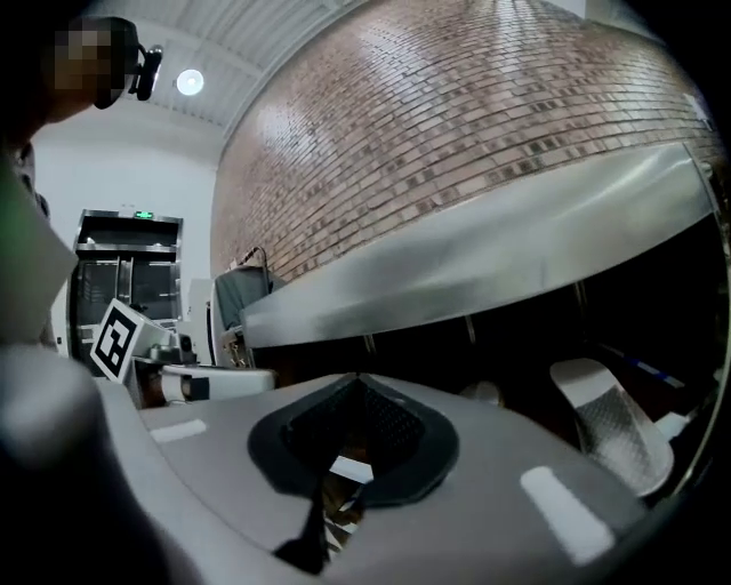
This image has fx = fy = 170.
Input: Range to the spot at pixel column 323, row 222? A rough figure will do.
Output: 90 centimeters
Input: The spot at pixel column 221, row 226 to the spot at pixel column 284, row 216, how far? A rough figure will do.
Output: 189 centimeters
Input: Between the spot at pixel column 268, row 262 and the spot at pixel column 221, row 226, what's closest to the camera?
Output: the spot at pixel column 268, row 262
Input: How far apart, point to point, are the spot at pixel column 224, row 263 and the spot at pixel column 268, row 262? A rough figure will do.
Output: 132 centimeters
Input: How do the spot at pixel column 380, row 187 and the spot at pixel column 224, row 263 compare, which is closer to the camera?
Output: the spot at pixel column 380, row 187
Input: how much farther is the spot at pixel column 241, row 241 compared to the spot at pixel column 284, row 216
A rough figure will do.
Output: 46 centimeters
